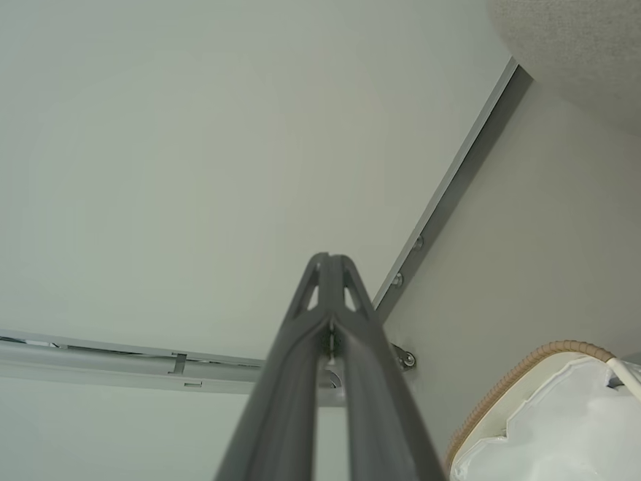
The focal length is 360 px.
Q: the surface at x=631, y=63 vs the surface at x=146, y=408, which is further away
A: My answer is the surface at x=146, y=408.
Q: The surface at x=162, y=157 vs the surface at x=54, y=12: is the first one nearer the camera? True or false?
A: false
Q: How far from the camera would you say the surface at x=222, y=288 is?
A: The surface at x=222, y=288 sits about 0.763 meters away.
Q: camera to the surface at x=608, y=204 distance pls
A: The depth is 0.470 meters.
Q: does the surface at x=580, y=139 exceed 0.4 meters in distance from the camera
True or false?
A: true
